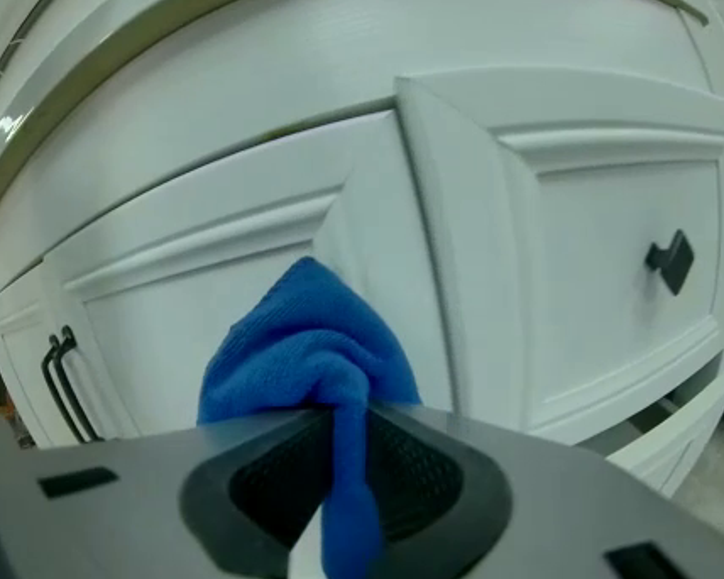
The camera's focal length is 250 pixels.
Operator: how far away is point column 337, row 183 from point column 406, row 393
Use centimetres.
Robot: Around 9.9 cm, point to point.
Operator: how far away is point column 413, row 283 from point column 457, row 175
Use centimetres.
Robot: Around 5.0 cm, point to point.
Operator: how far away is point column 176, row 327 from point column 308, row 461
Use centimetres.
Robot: Around 10.5 cm, point to point.
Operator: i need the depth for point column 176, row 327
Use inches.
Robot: It's about 5.0 in away.
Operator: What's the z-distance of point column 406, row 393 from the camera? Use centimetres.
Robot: The depth is 11.4 cm.
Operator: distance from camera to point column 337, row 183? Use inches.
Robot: 4.0 in.
